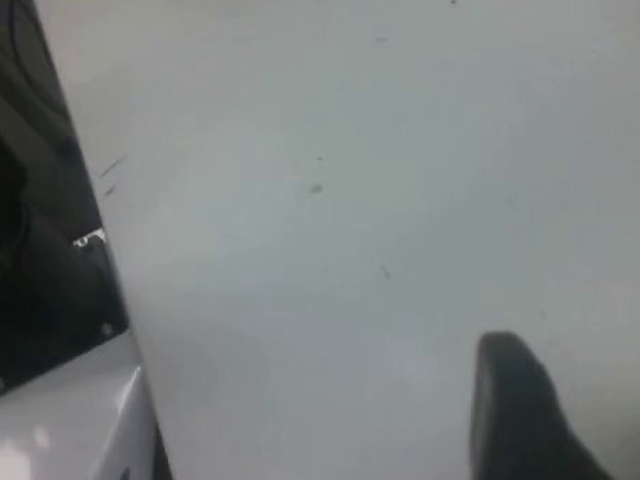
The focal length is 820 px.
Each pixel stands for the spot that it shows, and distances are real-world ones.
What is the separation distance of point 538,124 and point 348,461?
220mm

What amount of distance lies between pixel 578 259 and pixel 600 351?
2.04 inches

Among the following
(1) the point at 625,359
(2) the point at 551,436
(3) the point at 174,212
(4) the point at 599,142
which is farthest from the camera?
(3) the point at 174,212

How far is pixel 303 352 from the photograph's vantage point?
445 mm

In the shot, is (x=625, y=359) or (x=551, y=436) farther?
(x=625, y=359)

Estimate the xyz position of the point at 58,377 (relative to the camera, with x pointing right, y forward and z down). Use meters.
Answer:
(-0.142, 0.452, 0.075)

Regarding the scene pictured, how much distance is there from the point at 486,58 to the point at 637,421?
245mm

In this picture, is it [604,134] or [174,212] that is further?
[174,212]

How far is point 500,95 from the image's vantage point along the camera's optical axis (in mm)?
499

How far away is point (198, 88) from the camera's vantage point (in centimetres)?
59.1

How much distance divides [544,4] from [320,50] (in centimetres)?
15.0

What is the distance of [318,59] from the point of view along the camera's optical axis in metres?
0.568

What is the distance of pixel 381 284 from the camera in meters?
0.453

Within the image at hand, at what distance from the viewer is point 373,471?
0.398 metres

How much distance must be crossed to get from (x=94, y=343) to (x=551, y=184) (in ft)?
0.891

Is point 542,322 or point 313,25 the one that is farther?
point 313,25

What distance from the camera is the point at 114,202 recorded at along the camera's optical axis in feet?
1.824

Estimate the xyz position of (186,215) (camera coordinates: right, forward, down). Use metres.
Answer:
(-0.085, 0.529, -0.016)

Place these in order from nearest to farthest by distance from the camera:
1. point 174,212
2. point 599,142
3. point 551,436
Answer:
point 551,436 → point 599,142 → point 174,212

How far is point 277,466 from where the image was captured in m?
0.415

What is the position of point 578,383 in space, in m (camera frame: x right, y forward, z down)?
(0.121, 0.392, 0.067)

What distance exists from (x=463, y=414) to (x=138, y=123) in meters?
0.324

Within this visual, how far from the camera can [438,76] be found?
1.719 feet
